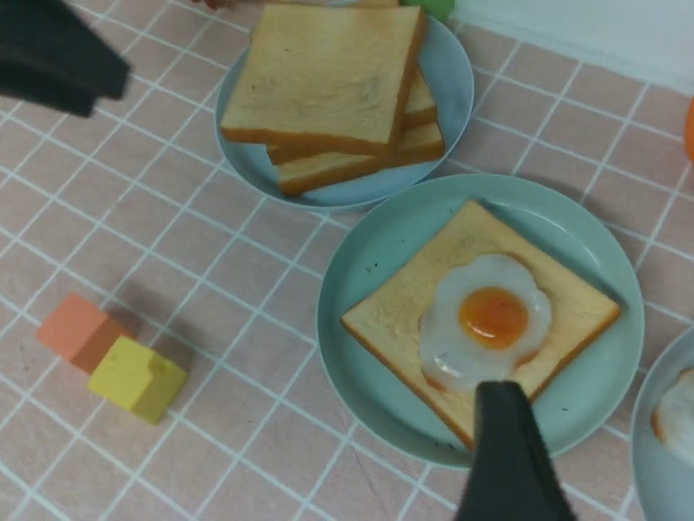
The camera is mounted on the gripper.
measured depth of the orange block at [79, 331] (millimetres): 402
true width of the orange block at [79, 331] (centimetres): 4.3
